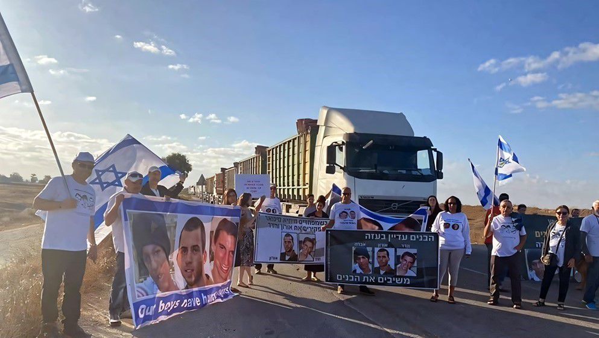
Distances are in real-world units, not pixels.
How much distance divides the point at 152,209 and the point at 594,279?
24.6ft

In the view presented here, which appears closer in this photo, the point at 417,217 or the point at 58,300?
the point at 58,300

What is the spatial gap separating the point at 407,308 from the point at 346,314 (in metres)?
1.16

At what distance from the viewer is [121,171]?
27.9ft

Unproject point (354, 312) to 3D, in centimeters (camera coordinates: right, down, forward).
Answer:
(87, 223, 662)

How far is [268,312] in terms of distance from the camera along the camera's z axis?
6.46 metres

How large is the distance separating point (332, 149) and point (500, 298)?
503cm

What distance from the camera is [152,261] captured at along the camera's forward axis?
217 inches

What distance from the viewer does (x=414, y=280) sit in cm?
752

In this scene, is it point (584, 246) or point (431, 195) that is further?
point (431, 195)

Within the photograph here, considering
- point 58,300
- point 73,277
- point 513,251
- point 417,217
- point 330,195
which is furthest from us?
point 330,195

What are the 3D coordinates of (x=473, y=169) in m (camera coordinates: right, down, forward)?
(4.32, 0.02, 10.52)

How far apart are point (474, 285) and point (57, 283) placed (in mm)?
7880

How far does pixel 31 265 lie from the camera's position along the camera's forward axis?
7.53m

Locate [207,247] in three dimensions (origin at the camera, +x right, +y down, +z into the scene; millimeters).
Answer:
(-1447, 1225, 6660)

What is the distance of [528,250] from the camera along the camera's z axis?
1000 cm

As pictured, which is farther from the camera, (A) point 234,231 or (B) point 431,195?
(B) point 431,195

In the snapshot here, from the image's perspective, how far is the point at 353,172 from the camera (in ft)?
34.2

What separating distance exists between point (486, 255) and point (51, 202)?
13278 millimetres

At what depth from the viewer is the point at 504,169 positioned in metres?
8.87

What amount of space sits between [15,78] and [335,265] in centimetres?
552

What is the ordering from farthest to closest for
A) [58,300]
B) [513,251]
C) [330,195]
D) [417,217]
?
[330,195]
[417,217]
[513,251]
[58,300]

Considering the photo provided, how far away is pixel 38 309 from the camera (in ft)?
17.2
